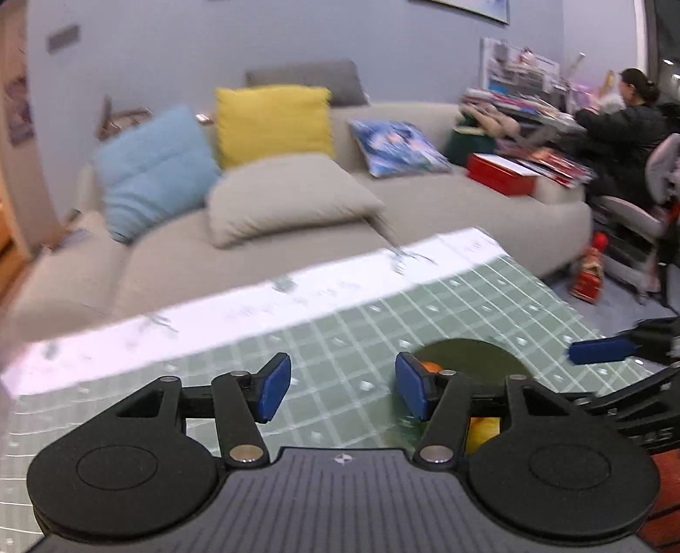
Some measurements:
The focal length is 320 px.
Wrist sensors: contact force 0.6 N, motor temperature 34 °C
> Which is further off, the red box at (501, 179) or the spot at pixel (555, 142)? Tell me briefly.
Looks like the spot at pixel (555, 142).
> does the camera sit more than 70 centimeters from the spot at pixel (255, 82)
Return a boolean.
true
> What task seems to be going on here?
The gripper seems to be reaching over a table, perhaps to pick something from or place something in a dark green dish.
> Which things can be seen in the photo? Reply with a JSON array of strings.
["sofa", "pillows", "table", "green and white checked tablecloth", "dark green dish", "red box", "person", "office chair", "cluttered desk", "robot gripper"]
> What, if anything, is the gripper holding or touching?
The gripper doesn't appear to be holding anything, as its blue-tipped fingers are apart with nothing visible between them.
> Who is nearer to the camera, the spot at pixel (481, 102) or the bowl at (471, 355)? Tell me briefly.
Closer: the bowl at (471, 355)
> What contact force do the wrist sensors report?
The wrist sensors report a contact force of 0.6 N.
